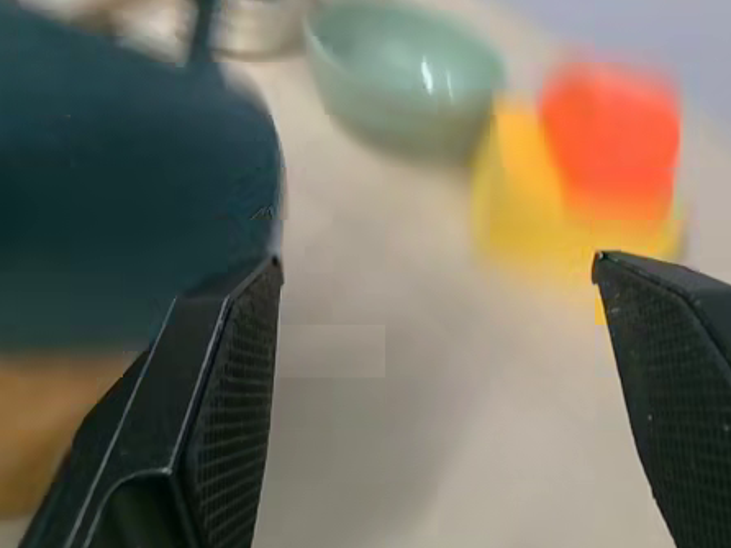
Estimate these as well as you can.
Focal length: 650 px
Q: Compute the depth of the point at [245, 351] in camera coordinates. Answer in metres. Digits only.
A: 0.078
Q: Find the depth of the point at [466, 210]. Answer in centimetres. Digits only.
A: 39.6
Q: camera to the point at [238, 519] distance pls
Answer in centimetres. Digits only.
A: 7.4
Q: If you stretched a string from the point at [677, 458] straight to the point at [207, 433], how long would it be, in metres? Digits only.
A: 0.055
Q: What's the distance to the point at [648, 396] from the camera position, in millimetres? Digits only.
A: 86
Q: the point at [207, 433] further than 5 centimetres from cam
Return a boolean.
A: true
